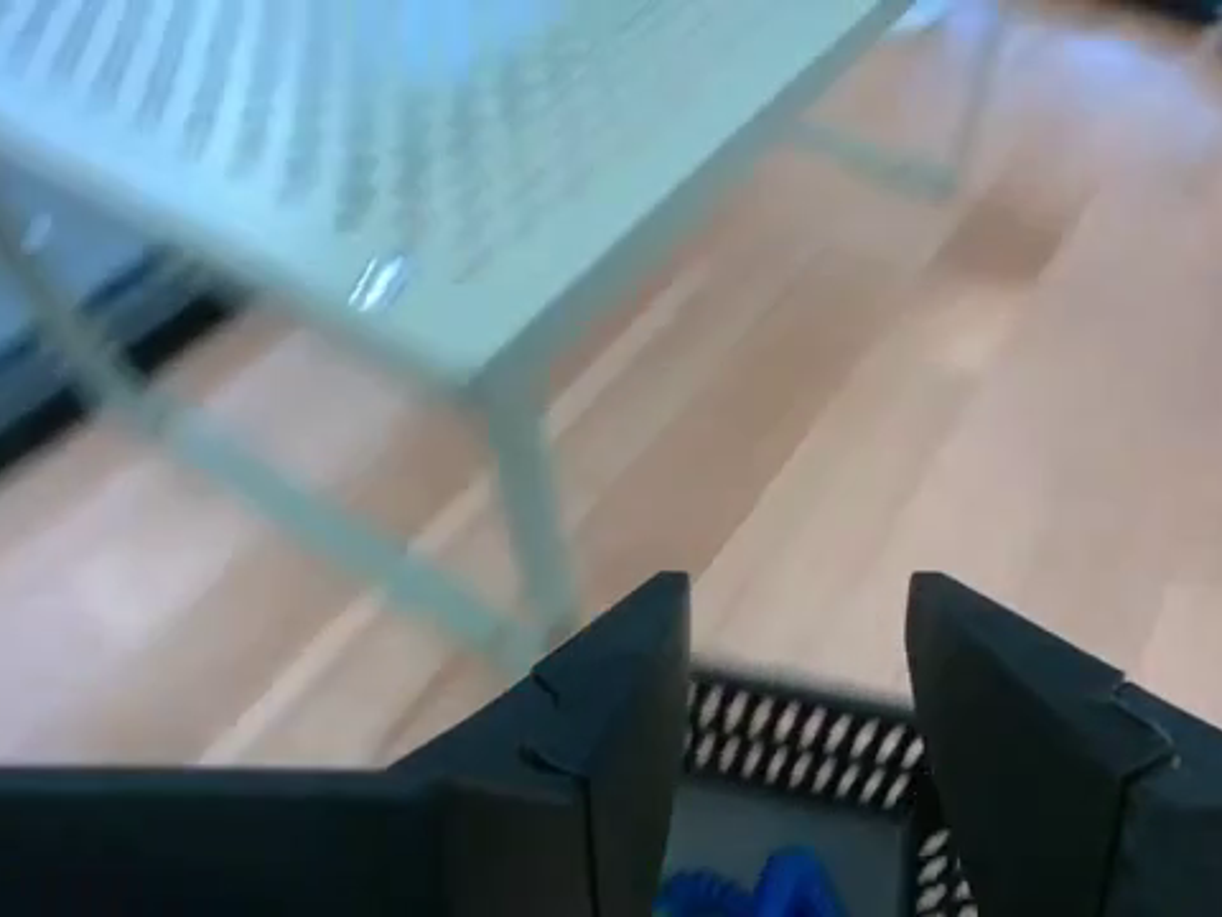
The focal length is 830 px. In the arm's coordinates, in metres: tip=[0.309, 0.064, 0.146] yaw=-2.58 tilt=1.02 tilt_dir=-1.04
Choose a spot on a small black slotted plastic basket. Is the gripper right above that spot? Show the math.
Small black slotted plastic basket: at (805, 773)
Going straight down, the gripper lands at: (732, 873)
Error right in the image ≈ 0.019 m
Error up in the image ≈ 0.022 m
Image right, in the arm's axes = (cos(yaw), sin(yaw)) = (cos(-2.58), sin(-2.58)) = (-0.846, -0.533)
Image up, in the arm's axes = (-sin(yaw), cos(yaw)) = (0.533, -0.846)
Move = error right × image right + error up × image up = 0.019 × (-0.846, -0.533) + 0.022 × (0.533, -0.846) = (-0.004, -0.029) m
New position = tip + move = (0.309, 0.064) + (-0.004, -0.029) = (0.305, 0.035) m
Distance to move = √((-0.004)² + (-0.029)²) = 0.029 m
Lined up (within 0.02 m)? 0.029 ≥ 0.02, so no
